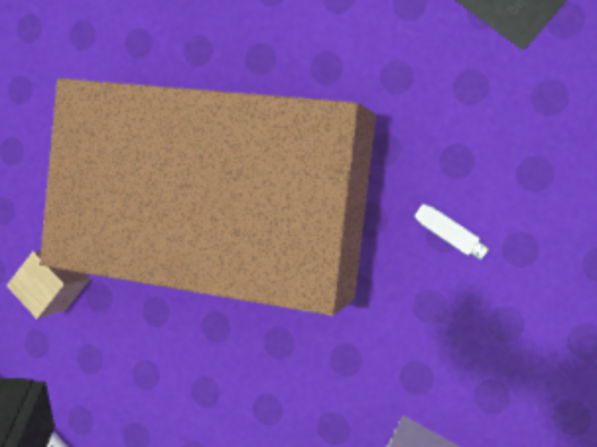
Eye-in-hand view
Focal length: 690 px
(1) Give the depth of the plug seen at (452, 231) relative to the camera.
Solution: 38.0cm
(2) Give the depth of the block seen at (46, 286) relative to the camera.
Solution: 42.4cm
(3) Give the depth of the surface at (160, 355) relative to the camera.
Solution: 43.8cm
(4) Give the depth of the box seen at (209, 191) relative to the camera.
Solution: 36.3cm
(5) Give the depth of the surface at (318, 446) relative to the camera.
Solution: 41.2cm
